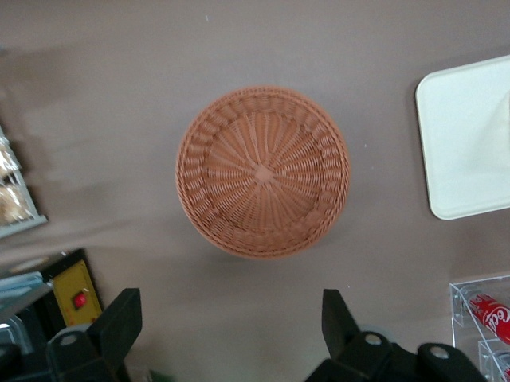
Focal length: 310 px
**Question:** Give me the side offset to the basket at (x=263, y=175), measured from the fingertips.
**Answer:** right: 1.0 inches

**Question:** Project the fingertip-to-basket vector onto the approach axis: how long is it?
**Answer:** 16.0 inches

**Question:** The basket - up or down from the gripper axis in the wrist image?
**Answer:** up

